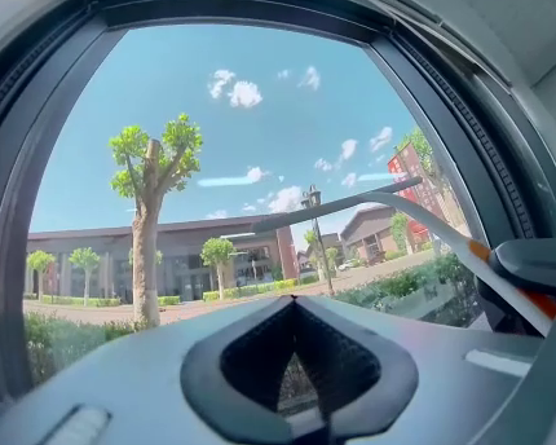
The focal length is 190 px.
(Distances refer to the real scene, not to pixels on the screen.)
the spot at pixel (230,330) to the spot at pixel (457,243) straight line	139 millimetres
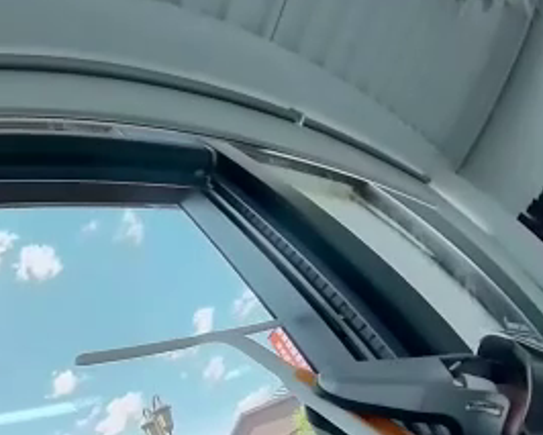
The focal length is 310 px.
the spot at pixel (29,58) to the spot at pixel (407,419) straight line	1122 millimetres
